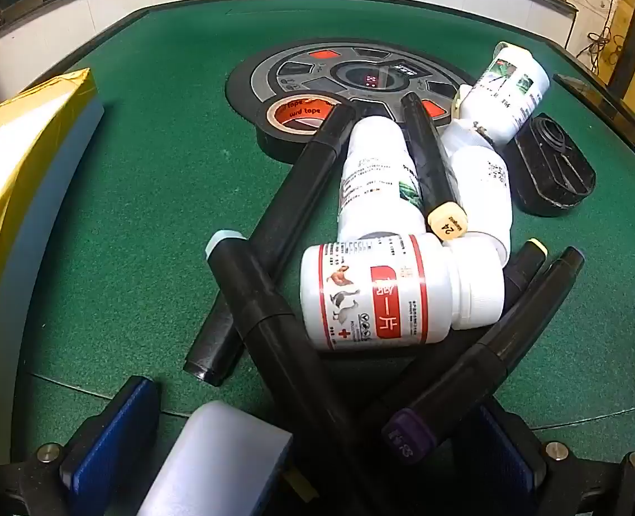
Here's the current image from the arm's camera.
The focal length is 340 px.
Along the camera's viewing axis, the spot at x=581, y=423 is 4 inches out.
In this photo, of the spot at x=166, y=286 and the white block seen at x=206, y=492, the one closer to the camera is the white block seen at x=206, y=492.
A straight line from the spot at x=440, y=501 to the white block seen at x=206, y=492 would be 3 inches long.
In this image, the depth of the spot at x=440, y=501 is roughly 3 inches.
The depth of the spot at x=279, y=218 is 5 inches.
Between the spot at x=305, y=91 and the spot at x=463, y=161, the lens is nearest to the spot at x=463, y=161.
